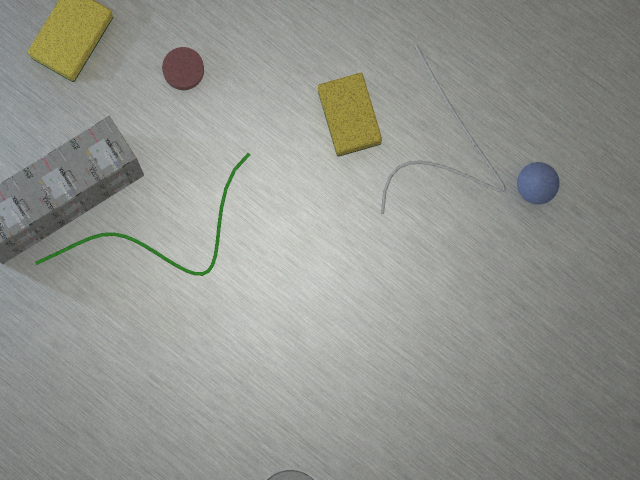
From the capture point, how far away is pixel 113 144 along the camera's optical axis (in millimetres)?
2778

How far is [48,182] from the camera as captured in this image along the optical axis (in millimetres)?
2771

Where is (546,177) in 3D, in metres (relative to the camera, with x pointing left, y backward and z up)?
(-0.299, -2.862, 0.083)

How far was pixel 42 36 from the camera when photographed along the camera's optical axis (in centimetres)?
290.2

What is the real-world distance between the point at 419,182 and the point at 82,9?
1.670ft

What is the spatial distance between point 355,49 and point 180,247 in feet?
1.18

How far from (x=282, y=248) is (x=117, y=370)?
0.27 metres

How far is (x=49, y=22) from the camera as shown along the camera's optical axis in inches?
114.34

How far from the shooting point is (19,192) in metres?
2.77

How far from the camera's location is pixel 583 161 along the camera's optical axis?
2922 mm

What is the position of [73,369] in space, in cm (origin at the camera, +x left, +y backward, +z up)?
(32.8, -287.9, -17.2)

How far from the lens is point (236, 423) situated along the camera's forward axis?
287.2 centimetres

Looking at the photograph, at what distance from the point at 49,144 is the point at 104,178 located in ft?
0.58

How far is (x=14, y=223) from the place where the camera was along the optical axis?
276.3 centimetres
